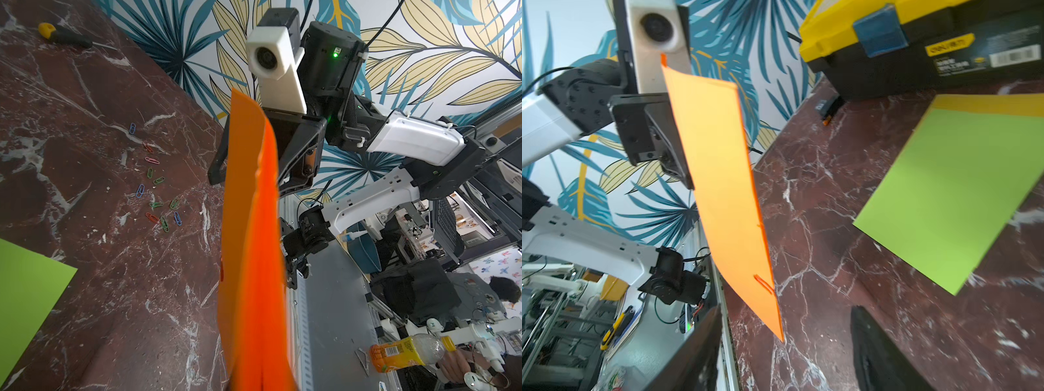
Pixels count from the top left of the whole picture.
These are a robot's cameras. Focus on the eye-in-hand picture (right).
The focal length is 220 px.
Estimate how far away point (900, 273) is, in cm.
27.2
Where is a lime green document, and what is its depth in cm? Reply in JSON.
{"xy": [962, 196], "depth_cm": 26.4}
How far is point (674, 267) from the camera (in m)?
0.465
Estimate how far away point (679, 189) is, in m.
0.734
